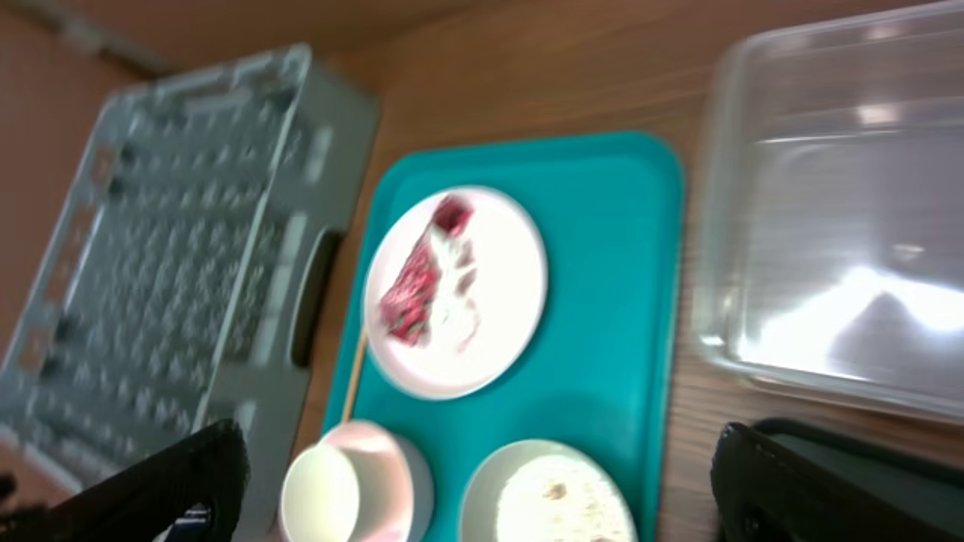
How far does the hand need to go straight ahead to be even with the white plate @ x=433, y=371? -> 27.7 cm along the approach axis.
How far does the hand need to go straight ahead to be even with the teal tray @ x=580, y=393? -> 22.3 cm along the approach axis.
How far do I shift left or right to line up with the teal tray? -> I'd say 7.5 cm right.
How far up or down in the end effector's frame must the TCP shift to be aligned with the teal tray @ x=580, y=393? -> The gripper's vertical error to the teal tray @ x=580, y=393, expressed in its own frame, is 16.5 cm down.
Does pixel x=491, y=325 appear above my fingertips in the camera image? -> Yes.
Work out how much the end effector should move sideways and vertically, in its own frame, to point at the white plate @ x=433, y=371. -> The alignment correction needed for the white plate @ x=433, y=371 in the gripper's own frame is 4.1 cm left and 18.5 cm down.
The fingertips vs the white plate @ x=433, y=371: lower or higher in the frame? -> In the frame, the fingertips appear lower than the white plate @ x=433, y=371.
